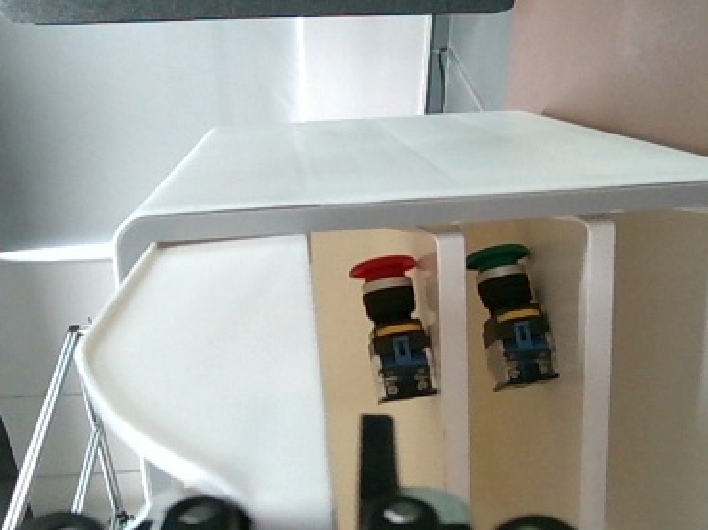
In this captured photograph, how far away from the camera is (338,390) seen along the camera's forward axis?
1.416ft

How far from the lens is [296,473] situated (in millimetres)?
140

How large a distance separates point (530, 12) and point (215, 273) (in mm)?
503

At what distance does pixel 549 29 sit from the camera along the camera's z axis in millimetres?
615

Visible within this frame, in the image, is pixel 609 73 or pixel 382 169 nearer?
pixel 382 169

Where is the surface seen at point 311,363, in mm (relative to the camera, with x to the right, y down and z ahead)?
(-10, 24, 185)

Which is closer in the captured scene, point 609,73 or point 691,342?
point 691,342

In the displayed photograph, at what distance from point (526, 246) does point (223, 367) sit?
0.903 feet

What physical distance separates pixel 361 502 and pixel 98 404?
0.070m

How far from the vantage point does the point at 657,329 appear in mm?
371

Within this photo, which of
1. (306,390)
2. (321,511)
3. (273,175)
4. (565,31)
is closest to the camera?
(321,511)

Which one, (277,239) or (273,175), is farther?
(273,175)

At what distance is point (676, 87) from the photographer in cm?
42.3

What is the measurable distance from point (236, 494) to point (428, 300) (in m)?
0.296

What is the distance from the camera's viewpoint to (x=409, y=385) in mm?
407

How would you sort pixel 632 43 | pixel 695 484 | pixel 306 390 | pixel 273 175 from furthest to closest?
pixel 632 43 > pixel 695 484 > pixel 273 175 > pixel 306 390

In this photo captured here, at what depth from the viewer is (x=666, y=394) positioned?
15.24 inches

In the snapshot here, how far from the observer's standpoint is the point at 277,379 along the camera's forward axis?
0.581 feet

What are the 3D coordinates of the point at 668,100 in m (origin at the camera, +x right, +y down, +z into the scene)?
(0.187, -0.097, 0.431)

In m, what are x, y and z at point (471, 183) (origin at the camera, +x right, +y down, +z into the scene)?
(0.051, -0.036, 0.321)

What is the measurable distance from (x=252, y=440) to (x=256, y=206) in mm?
161

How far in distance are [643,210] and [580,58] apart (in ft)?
0.932

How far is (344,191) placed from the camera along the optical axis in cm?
31.6
